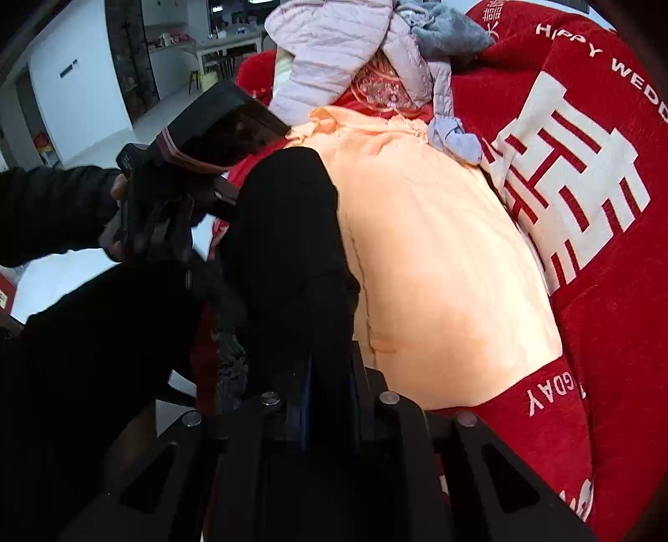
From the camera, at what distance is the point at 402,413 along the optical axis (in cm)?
7.3

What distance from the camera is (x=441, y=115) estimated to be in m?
0.464

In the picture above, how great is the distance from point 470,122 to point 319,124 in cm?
33.2

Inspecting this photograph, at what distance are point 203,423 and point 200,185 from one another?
176 millimetres

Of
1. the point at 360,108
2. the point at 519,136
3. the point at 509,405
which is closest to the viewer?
the point at 509,405

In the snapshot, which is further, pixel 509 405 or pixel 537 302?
pixel 537 302

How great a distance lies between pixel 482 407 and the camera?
211mm

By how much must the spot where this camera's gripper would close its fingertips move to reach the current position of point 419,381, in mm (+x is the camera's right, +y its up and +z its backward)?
(87, -61, -98)

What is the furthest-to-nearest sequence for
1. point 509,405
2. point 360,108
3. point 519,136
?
point 360,108
point 519,136
point 509,405

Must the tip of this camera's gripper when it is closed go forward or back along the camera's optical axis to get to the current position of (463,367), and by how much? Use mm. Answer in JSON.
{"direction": "forward", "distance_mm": 110}

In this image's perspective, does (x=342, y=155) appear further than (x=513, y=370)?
Yes

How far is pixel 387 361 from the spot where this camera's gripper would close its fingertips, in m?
0.131

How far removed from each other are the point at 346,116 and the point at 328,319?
17.54 inches

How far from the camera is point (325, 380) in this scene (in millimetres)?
109

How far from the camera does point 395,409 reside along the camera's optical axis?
76mm

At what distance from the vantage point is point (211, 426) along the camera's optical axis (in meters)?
0.069

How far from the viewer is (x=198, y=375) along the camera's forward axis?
0.260 m

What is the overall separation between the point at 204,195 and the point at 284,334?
0.441 ft

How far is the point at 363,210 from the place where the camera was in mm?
340

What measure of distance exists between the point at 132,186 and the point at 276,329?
0.441 ft

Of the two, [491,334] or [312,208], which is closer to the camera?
[312,208]

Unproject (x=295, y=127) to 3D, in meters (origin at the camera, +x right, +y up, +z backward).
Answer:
(-0.061, 0.282, -0.411)

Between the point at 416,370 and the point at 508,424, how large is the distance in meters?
0.135

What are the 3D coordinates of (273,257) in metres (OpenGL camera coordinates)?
(-0.030, 0.014, -0.140)

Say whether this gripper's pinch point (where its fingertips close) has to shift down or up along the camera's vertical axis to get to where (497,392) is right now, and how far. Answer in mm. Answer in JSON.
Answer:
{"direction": "down", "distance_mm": 87}

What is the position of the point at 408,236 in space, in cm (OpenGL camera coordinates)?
(10.5, 5.9, -32.6)

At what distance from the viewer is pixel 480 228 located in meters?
0.354
